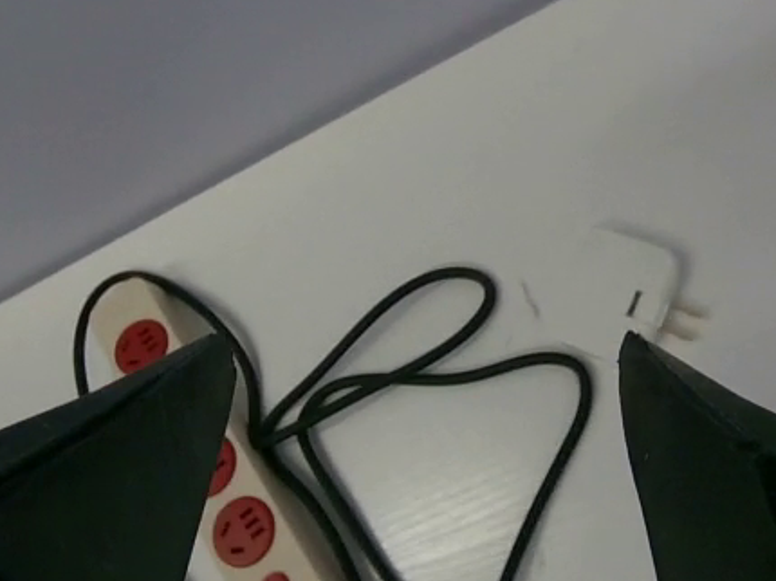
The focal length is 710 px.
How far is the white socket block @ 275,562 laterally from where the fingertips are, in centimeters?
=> left: 8.6 centimeters
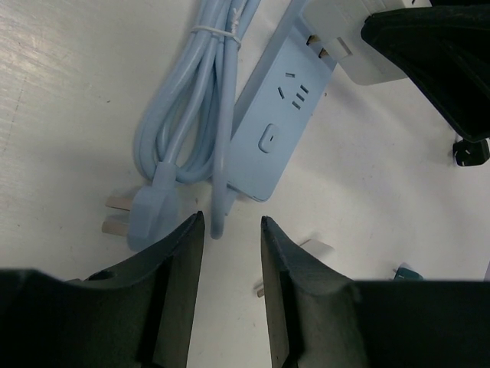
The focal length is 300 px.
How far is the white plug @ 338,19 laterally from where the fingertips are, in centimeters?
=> right: 5.4 centimeters
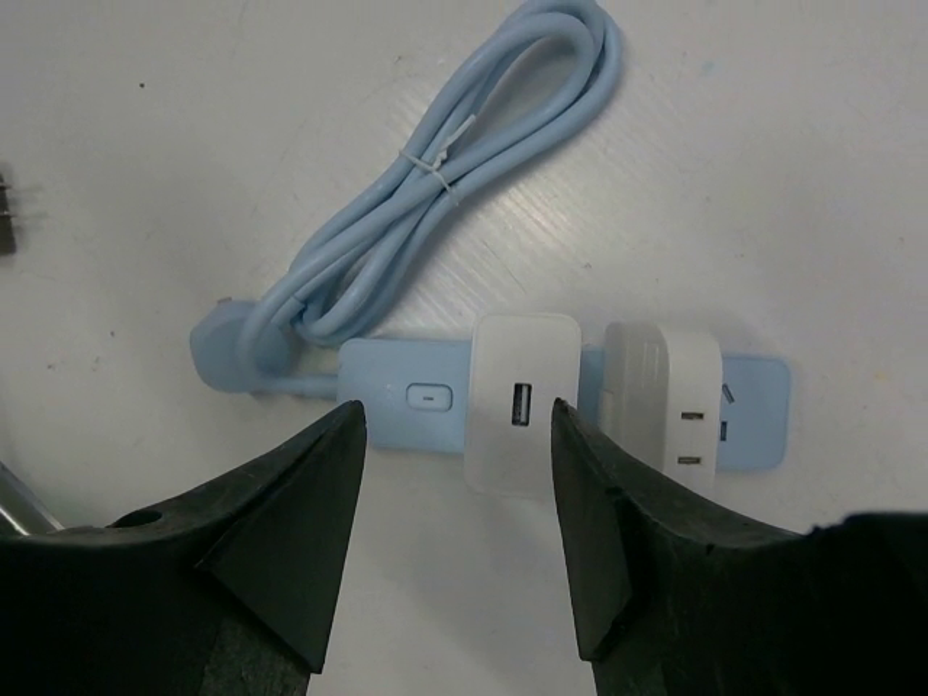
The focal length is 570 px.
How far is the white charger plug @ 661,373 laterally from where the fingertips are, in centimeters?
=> right: 5.6 centimeters
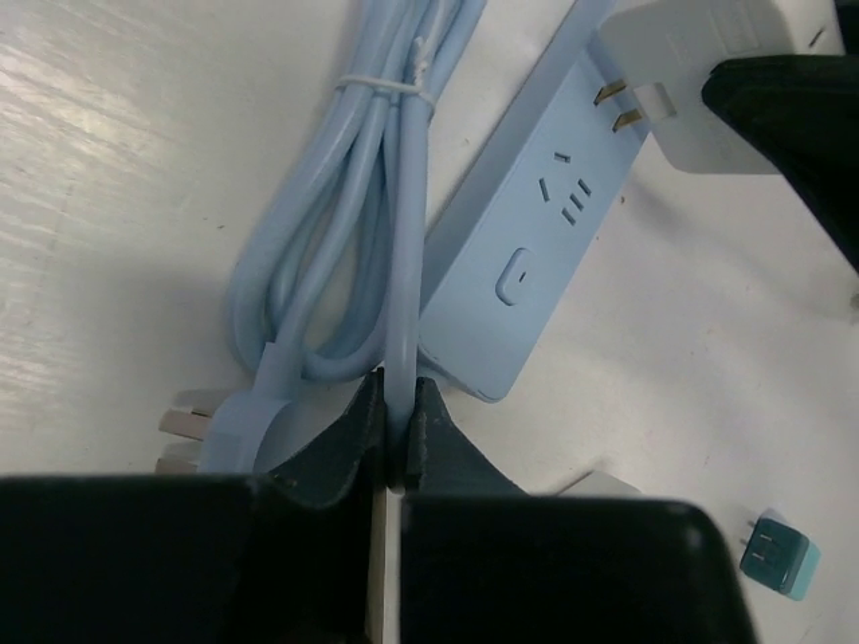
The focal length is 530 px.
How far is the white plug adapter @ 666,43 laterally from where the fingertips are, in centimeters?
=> right: 7.1 centimeters
